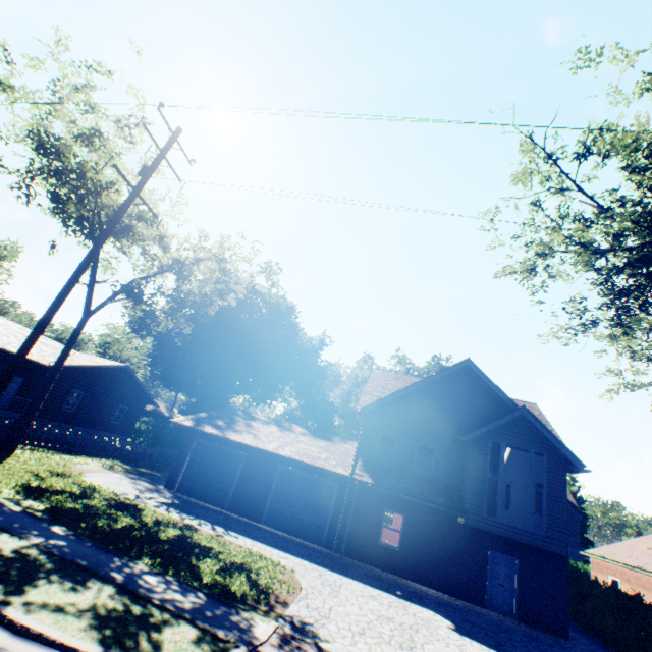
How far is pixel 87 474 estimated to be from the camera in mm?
15875

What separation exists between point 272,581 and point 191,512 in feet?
22.7

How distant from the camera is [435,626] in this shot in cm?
1029

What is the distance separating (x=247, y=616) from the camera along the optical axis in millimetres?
7035

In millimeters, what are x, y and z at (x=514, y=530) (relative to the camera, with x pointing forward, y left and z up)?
(14336, -8310, -8982)

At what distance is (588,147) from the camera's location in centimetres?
1284

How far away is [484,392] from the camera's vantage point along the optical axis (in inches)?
715

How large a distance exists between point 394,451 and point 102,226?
21373 mm

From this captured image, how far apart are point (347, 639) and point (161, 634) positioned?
14.6 feet

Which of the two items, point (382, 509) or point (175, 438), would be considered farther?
point (175, 438)

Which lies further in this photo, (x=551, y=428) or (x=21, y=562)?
(x=551, y=428)

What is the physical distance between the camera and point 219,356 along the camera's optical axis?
153ft

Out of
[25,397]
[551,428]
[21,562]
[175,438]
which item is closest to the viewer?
[21,562]

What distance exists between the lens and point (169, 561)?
28.3 ft

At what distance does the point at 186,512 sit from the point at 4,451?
902 centimetres

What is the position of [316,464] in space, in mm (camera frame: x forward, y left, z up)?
(16719, 496, -7079)

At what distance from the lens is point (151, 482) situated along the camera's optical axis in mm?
18812

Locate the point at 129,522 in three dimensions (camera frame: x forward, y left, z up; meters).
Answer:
(10.73, 6.45, -6.45)

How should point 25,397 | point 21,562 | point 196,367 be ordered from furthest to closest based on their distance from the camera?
point 196,367
point 25,397
point 21,562

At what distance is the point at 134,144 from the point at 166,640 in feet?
60.4

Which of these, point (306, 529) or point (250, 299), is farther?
point (250, 299)

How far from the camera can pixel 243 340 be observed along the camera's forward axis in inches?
1726

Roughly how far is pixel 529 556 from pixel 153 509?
54.4 feet
